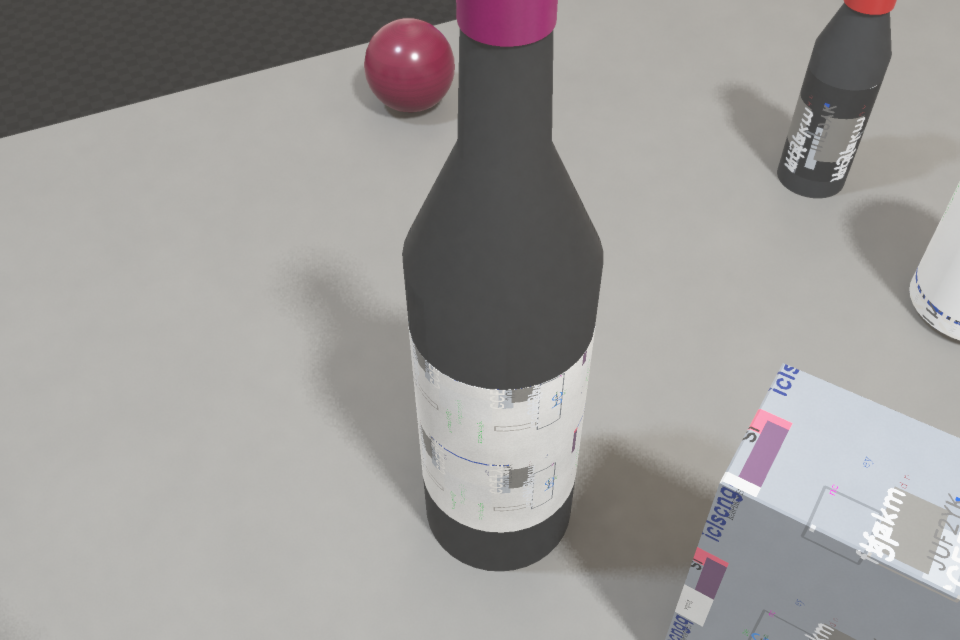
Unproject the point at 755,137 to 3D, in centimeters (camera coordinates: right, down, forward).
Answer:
(20.4, -13.5, 69.9)

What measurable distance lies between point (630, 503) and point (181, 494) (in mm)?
238

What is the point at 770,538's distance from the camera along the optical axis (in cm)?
32.5

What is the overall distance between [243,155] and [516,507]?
1.256 feet

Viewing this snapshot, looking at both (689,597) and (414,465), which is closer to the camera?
(689,597)

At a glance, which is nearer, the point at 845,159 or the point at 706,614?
the point at 706,614

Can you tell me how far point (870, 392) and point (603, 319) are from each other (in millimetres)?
159

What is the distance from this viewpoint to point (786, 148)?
2.130ft

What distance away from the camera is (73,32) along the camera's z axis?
1962 mm

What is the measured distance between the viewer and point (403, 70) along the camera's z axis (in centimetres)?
67.2

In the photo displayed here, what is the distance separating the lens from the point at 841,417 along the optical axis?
337 mm

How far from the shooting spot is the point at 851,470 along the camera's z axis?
1.058ft

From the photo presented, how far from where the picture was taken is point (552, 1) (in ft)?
0.887

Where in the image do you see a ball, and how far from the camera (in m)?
[409,65], 0.671 m

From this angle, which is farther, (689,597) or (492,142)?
(689,597)

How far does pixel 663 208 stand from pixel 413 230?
0.338 metres

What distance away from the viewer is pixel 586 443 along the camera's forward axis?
522 mm

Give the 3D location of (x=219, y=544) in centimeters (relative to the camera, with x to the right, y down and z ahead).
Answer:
(-13.3, 11.5, 48.2)
